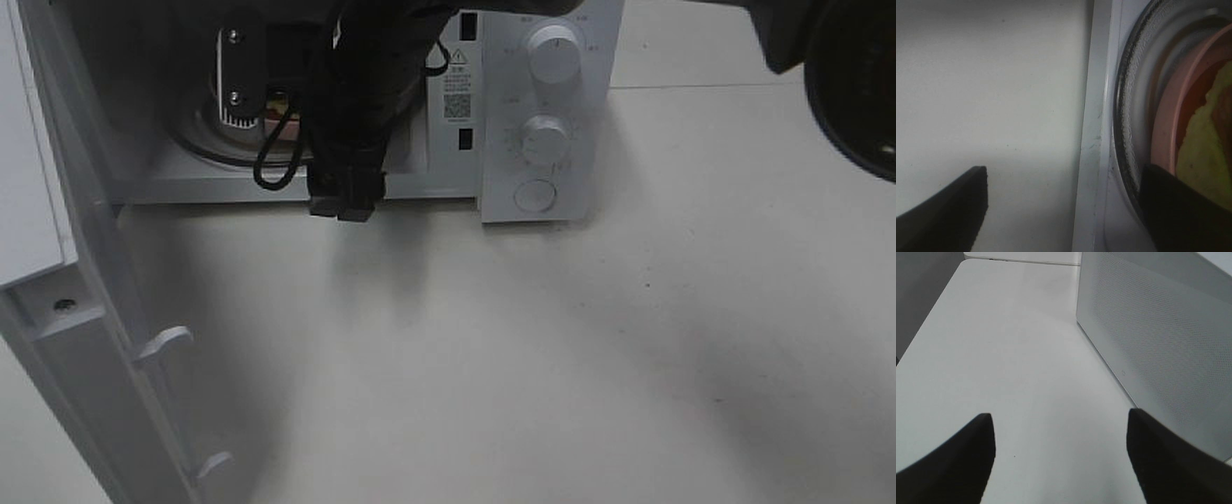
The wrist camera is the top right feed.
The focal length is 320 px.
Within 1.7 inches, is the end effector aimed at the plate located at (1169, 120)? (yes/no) No
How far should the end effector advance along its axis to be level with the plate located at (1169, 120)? 0.080 metres from the fingertips.
